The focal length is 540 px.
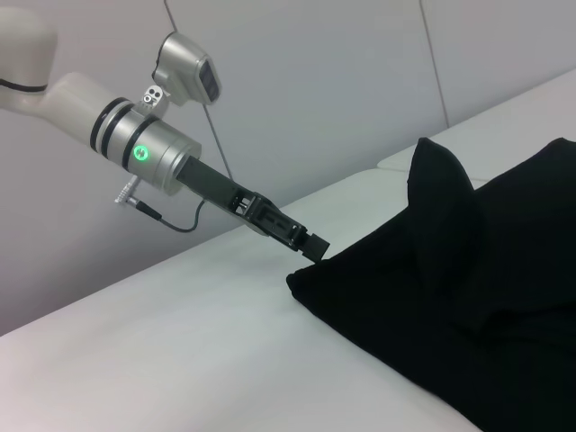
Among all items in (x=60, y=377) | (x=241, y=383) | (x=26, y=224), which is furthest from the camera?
(x=26, y=224)

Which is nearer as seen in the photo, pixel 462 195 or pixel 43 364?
pixel 462 195

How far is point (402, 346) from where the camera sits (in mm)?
393

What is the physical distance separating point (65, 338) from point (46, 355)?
3.2 cm

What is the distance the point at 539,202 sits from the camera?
0.55m

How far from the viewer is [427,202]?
1.521 ft

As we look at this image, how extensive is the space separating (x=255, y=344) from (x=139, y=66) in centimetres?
48.9

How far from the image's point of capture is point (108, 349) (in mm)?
559

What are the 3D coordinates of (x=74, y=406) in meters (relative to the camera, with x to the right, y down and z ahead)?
(-0.188, 0.162, 0.474)

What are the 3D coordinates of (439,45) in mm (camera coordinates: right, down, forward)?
(249, -294, 936)

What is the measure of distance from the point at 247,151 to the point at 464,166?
1.086 feet

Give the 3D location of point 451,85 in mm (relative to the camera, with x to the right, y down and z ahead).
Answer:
(276, -231, 960)

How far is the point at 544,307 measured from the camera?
0.38 meters

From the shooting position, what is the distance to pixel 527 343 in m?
0.35

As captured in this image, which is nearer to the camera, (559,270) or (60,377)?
(559,270)

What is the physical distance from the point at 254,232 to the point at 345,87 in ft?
0.99

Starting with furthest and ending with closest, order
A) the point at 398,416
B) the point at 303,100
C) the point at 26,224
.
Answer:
the point at 303,100 → the point at 26,224 → the point at 398,416

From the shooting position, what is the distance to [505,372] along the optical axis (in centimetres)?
33.3

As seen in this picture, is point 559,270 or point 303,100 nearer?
point 559,270

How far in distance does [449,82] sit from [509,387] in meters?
0.73

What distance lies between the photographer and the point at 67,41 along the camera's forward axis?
747 mm

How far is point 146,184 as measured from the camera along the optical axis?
81.8cm

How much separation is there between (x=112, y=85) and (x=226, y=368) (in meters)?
0.49
